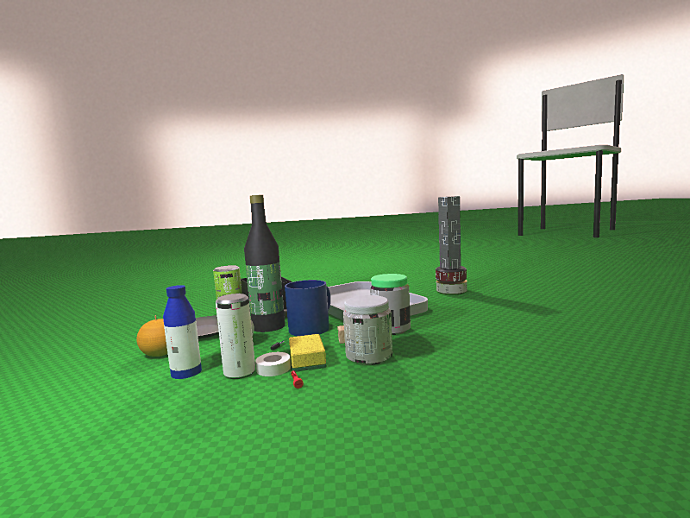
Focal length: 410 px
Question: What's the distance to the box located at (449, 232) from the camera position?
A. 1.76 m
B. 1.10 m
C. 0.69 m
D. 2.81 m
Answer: B

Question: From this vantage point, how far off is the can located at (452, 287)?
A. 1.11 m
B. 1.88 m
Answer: A

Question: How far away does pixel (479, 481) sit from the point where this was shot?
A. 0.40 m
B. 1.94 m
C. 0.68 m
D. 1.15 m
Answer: A

